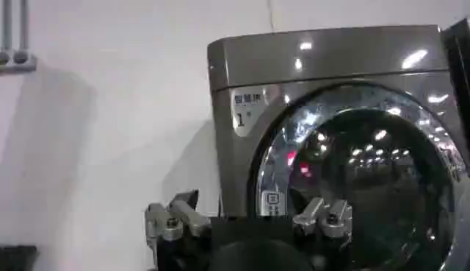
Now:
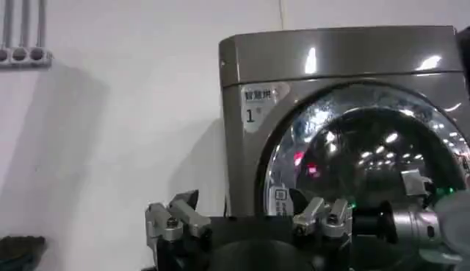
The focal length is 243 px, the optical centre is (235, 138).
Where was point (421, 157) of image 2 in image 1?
[408, 153]
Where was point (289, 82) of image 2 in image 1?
[279, 85]
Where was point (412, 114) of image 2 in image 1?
[400, 114]
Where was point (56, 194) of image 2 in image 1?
[47, 200]
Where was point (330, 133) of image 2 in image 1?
[320, 134]
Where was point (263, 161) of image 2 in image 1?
[255, 162]
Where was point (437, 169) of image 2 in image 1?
[424, 165]
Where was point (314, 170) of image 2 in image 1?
[306, 170]
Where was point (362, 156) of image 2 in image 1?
[352, 154]
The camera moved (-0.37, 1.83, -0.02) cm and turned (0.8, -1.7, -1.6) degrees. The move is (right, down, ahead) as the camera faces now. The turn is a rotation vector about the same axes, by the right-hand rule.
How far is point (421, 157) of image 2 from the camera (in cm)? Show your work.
In image 1: (408, 153)
Lens distortion: small
Without the rotation = (408, 153) rotated by (-0.8, 1.7, 1.6) degrees = (419, 162)
Disparity in y = 162 - 157 = 5 px, too small to triangulate
Depth ~ 64.1 cm
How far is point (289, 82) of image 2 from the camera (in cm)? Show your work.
In image 1: (279, 85)
Lens distortion: small
Without the rotation = (279, 85) rotated by (-0.8, 1.7, 1.6) degrees = (288, 90)
Disparity in y = 90 - 82 = 8 px, too small to triangulate
Depth ~ 61.2 cm
